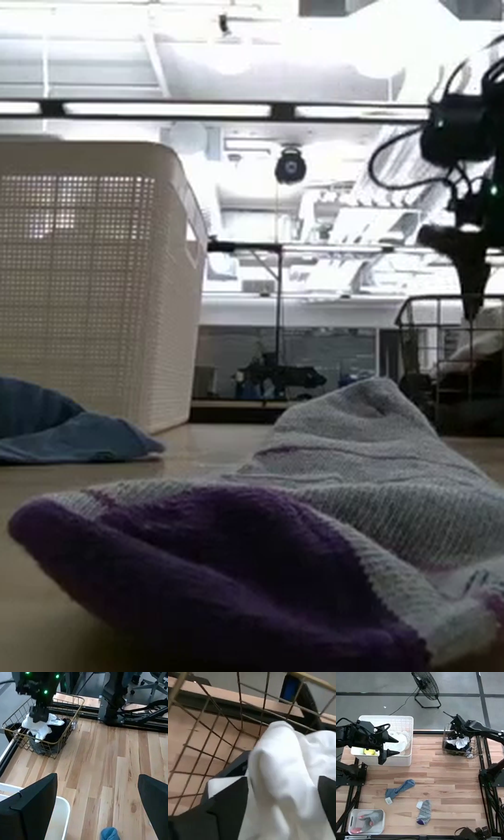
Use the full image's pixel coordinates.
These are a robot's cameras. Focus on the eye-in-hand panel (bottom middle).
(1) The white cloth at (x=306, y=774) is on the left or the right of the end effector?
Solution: Hmm, right.
